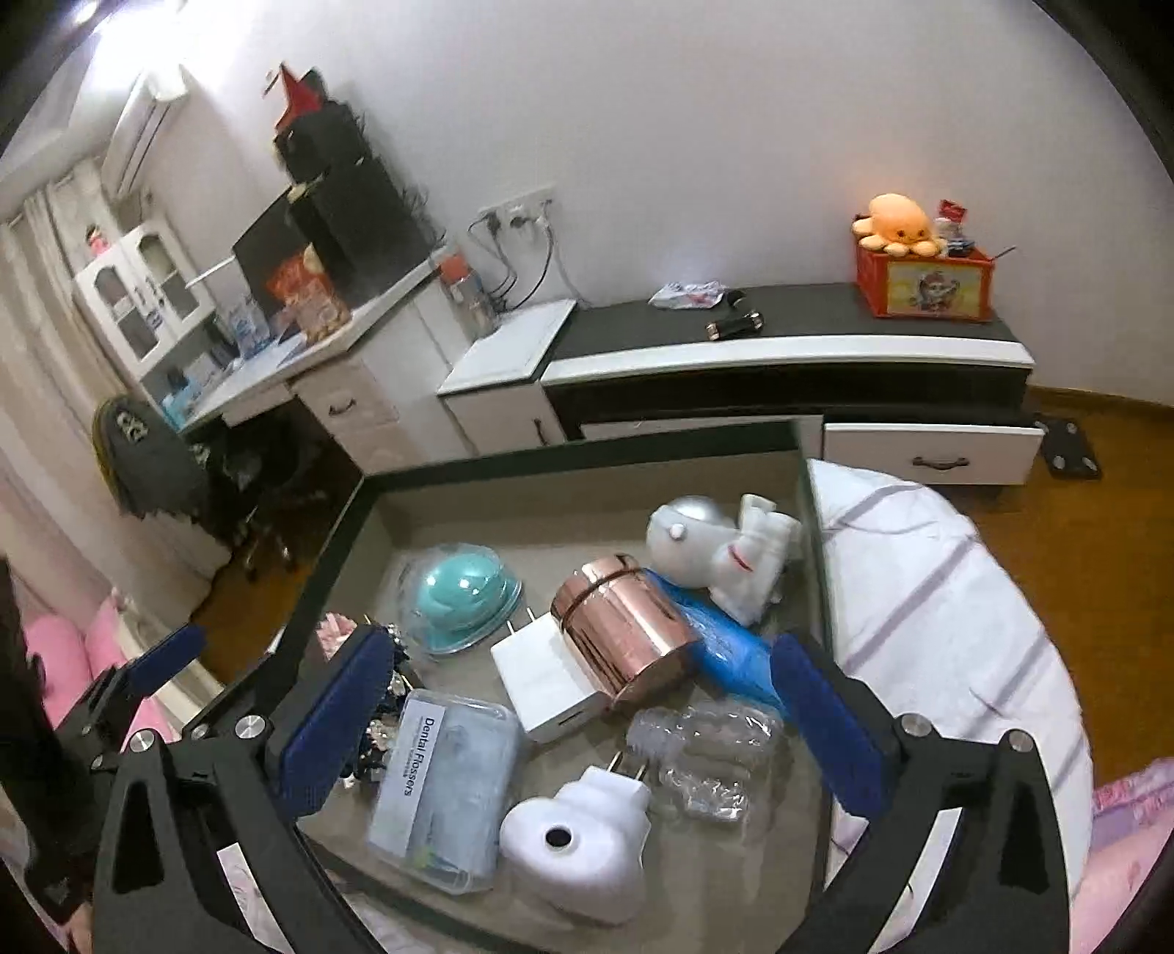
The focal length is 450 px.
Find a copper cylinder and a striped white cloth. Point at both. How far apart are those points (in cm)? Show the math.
Copper cylinder: pixel (625, 630), depth: about 17.0 cm
Striped white cloth: pixel (935, 624), depth: about 15.3 cm
Difference across the image: about 14.5 cm
Depth difference = 17.0 - 15.3 = 1.7 cm
Total distance = sqrt(difference across the image^2 + depth difference^2) = sqrt(14.5^2 + 1.7^2) = 14.6 cm
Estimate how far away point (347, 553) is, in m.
0.28
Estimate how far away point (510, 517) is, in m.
0.28
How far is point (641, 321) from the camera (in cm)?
107.5
